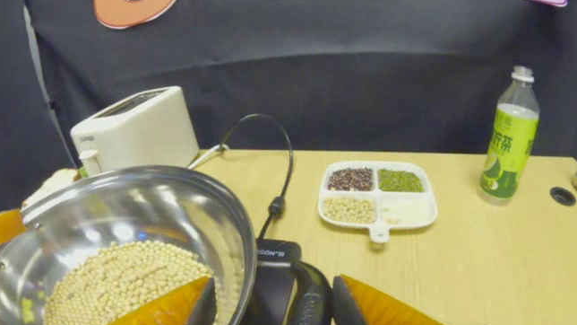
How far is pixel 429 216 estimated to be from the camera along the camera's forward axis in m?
0.340

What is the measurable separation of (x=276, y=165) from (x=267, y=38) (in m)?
0.323

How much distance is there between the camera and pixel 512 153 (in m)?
0.300

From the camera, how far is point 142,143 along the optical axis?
0.398 meters

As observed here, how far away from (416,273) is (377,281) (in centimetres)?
4.5

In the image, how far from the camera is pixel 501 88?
50.3cm

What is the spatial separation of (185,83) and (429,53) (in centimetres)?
56.9

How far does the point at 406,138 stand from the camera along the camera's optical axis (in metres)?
0.623

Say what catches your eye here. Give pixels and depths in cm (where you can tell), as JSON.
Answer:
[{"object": "pot", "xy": [125, 216], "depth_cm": 26.3}, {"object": "black cable", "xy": [278, 205]}, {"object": "cooktop", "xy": [271, 296]}, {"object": "green bottle", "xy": [509, 140], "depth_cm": 29.8}, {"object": "wooden table", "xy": [503, 270], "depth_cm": 23.8}]

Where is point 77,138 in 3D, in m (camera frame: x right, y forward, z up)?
(-0.317, 0.350, 0.044)

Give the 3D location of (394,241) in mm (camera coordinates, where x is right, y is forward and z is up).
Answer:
(130, 322, -107)

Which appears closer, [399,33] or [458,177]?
[458,177]

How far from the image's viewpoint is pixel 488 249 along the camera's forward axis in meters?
0.274

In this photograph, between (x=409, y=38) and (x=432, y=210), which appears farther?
(x=409, y=38)

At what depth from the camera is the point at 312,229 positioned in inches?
14.27

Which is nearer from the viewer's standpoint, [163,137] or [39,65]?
[163,137]

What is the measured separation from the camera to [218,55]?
0.610m

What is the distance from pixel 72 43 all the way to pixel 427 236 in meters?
0.995
